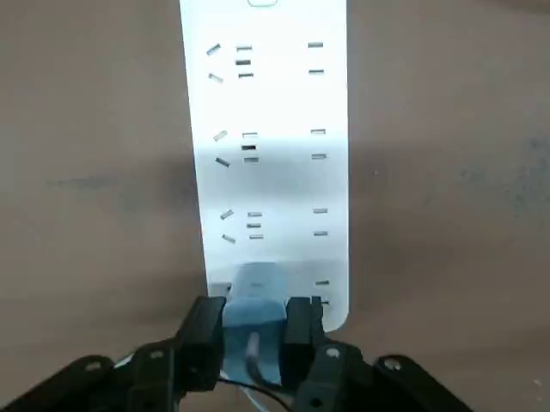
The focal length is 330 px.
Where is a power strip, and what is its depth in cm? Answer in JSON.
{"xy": [269, 154], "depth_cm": 16.9}
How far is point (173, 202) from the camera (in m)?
0.20
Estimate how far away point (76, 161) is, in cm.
18.9
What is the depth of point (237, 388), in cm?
22.4
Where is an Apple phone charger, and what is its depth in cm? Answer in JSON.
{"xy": [254, 307], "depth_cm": 12.9}
